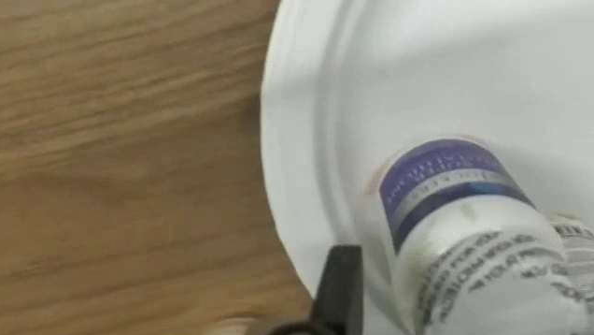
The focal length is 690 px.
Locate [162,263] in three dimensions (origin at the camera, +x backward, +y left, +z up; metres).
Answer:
(-0.246, 0.045, -0.033)

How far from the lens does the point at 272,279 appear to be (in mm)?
245

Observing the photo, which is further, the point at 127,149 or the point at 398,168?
the point at 127,149

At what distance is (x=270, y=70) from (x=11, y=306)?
13.0cm

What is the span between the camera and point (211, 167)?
0.233m

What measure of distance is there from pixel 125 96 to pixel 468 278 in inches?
5.21

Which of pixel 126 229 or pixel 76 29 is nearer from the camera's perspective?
pixel 76 29

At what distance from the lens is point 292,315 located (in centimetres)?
25.0

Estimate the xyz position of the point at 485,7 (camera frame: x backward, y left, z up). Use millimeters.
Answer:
(-206, -58, 50)

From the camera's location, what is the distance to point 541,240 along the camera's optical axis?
14.4cm

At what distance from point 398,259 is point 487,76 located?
82 mm

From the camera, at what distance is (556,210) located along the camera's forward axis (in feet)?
0.745

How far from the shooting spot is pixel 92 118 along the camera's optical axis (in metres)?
0.230

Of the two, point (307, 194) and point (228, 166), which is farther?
point (228, 166)

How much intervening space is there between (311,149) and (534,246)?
0.270 ft

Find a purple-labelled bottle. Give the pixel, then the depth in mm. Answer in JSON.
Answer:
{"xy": [458, 192], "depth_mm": 159}

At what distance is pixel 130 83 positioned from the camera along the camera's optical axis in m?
0.225

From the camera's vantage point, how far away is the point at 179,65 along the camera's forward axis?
222 millimetres
